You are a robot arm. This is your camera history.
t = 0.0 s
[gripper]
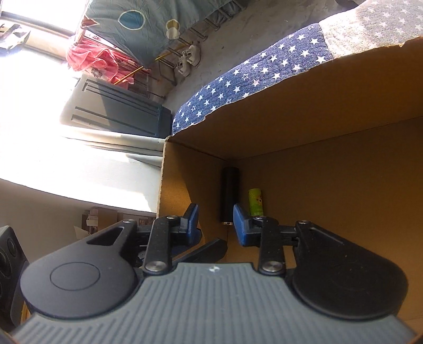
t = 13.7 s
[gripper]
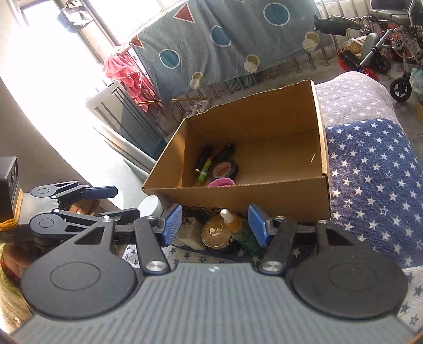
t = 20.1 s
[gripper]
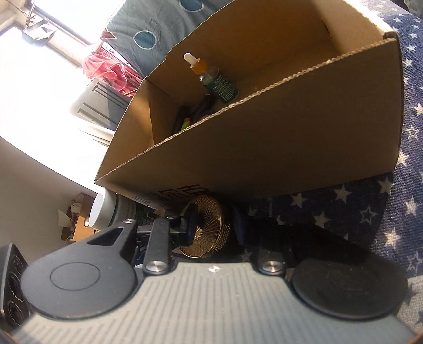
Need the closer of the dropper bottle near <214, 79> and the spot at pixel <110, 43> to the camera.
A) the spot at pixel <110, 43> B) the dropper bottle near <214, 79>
B) the dropper bottle near <214, 79>
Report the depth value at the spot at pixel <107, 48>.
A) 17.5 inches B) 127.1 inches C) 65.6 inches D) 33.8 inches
C) 65.6 inches
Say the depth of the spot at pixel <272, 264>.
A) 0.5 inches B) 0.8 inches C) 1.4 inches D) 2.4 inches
D) 2.4 inches
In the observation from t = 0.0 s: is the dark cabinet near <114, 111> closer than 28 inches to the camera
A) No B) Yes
A) No
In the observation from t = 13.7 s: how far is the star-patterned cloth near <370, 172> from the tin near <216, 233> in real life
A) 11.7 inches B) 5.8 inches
A) 11.7 inches
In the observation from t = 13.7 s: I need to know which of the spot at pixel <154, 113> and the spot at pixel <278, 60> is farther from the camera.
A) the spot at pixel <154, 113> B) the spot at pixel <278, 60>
A) the spot at pixel <154, 113>
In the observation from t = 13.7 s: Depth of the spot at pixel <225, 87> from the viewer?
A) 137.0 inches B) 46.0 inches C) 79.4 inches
C) 79.4 inches
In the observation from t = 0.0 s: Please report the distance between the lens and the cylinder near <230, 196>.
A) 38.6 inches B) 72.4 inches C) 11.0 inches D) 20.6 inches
C) 11.0 inches
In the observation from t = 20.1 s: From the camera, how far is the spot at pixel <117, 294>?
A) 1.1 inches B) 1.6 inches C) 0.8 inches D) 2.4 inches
B) 1.6 inches
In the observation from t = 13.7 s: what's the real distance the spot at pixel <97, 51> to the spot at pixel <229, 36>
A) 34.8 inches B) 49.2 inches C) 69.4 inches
C) 69.4 inches
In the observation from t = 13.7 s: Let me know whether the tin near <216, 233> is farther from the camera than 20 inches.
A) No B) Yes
A) No
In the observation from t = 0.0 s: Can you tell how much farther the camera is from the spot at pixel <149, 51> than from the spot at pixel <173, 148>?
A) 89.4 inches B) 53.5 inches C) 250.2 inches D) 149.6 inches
B) 53.5 inches
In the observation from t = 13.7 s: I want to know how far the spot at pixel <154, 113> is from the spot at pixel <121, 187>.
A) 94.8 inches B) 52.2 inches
B) 52.2 inches
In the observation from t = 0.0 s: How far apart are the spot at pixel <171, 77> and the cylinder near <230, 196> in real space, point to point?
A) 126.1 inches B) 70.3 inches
B) 70.3 inches
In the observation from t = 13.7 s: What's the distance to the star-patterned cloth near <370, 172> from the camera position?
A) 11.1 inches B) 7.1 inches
A) 11.1 inches
